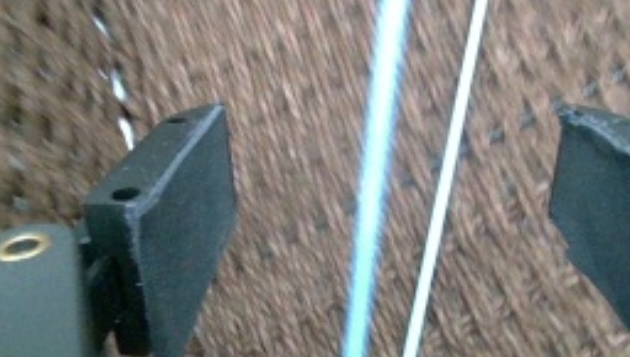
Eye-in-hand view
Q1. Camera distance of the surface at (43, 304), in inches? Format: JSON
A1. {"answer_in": 2.6}

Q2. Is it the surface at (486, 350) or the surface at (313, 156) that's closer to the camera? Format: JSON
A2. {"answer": "surface at (486, 350)"}

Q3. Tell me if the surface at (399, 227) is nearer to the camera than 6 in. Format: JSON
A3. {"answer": false}

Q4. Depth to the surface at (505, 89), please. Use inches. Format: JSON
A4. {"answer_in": 7.3}

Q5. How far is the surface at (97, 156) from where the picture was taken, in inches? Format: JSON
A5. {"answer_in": 7.2}

